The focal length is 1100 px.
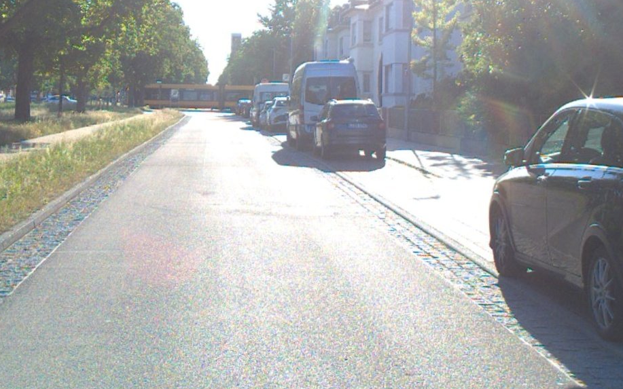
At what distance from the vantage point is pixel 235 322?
24.6ft

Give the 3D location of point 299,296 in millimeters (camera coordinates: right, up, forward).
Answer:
(-99, -765, 8756)

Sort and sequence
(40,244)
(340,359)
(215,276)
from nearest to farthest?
(340,359) < (215,276) < (40,244)

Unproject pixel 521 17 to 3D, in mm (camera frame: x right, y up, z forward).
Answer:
(4397, 3541, 23182)

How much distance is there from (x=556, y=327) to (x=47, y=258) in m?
4.86

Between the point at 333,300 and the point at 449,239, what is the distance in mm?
4476

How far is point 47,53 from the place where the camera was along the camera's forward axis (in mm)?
46526

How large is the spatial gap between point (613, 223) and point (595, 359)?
0.82 metres

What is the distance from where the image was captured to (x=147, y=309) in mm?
7980

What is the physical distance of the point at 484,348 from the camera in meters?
7.10

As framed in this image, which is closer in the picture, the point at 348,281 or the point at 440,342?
the point at 440,342

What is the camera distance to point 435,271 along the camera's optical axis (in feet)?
34.0

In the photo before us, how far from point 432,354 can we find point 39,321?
8.66 ft

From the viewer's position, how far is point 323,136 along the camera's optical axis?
95.4 feet

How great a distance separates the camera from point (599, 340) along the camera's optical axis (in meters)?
7.69

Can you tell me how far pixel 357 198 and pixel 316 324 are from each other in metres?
10.7

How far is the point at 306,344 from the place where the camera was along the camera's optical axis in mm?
6943

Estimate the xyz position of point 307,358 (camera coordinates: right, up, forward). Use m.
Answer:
(-0.03, -0.93, 6.65)

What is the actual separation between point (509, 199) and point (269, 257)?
2381mm

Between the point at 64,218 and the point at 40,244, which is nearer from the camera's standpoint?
the point at 40,244

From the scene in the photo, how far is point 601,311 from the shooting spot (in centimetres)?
794

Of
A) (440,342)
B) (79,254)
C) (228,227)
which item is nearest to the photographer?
(440,342)

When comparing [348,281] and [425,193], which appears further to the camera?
[425,193]
